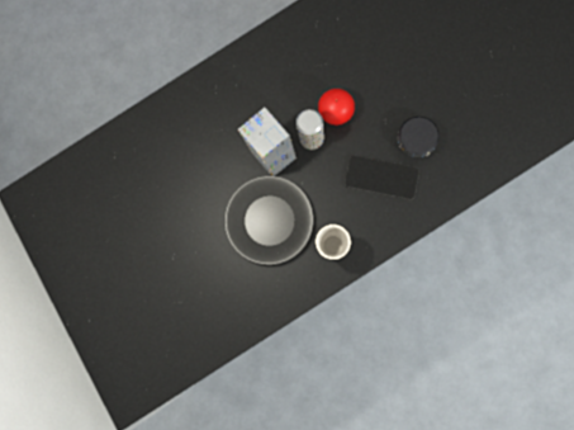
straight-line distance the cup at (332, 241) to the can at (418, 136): 29 cm
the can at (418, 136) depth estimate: 121 cm
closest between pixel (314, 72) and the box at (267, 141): the box at (267, 141)
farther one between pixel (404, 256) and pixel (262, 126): pixel (404, 256)
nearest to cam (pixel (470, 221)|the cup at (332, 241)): the cup at (332, 241)
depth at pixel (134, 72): 208 cm
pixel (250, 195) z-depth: 125 cm
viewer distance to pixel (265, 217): 124 cm
